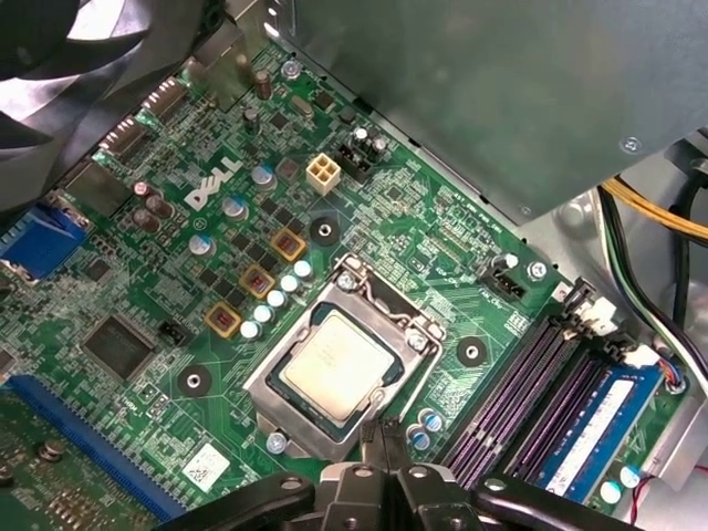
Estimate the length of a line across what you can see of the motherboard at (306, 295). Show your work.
Actual size: about 16.3 cm
Opposite edges: (137, 490), (424, 161)
Apparent size = sqrt((424 - 137)^2 + (490 - 161)^2) = 437 px
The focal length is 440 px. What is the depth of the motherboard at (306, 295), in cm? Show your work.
Distance from the camera = focal length * actual size / apparent size = 440 * 16.3 / 437 = 16.4 cm
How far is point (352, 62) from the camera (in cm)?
17.7
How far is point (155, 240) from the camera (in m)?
0.170
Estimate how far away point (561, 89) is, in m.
0.120
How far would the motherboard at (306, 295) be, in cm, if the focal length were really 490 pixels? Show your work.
Distance from the camera = focal length * actual size / apparent size = 490 * 16.3 / 437 = 18.3 cm
